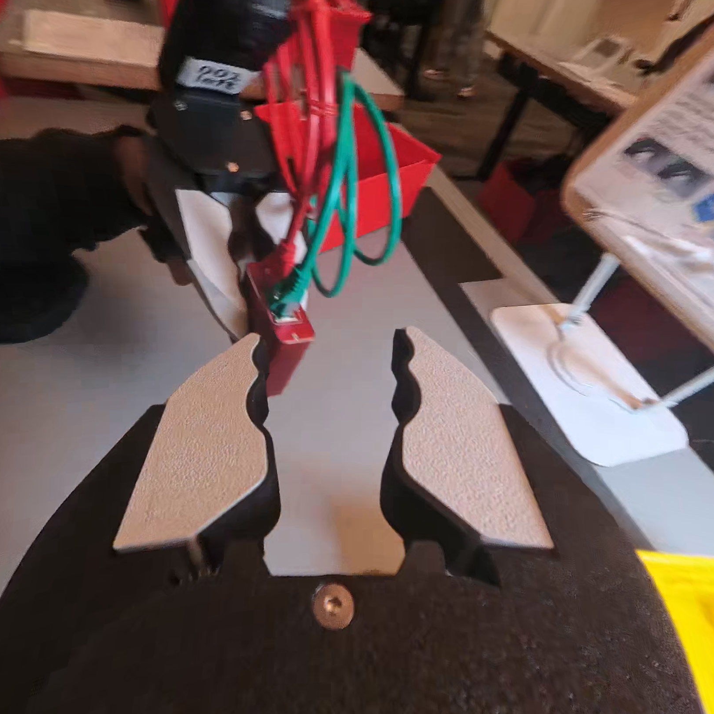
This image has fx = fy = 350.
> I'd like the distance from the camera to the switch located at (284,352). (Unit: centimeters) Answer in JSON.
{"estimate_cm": 18.6}
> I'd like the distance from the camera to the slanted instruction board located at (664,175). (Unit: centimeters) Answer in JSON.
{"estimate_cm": 34.5}
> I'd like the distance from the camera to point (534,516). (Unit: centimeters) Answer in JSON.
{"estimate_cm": 6.8}
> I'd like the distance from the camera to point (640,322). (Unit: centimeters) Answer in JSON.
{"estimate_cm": 155.6}
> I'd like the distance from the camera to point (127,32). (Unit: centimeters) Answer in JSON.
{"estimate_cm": 66.7}
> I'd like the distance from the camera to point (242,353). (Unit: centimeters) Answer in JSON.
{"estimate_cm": 11.0}
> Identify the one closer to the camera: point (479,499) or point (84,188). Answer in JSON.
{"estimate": "point (479,499)"}
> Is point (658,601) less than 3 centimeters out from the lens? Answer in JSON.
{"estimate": false}
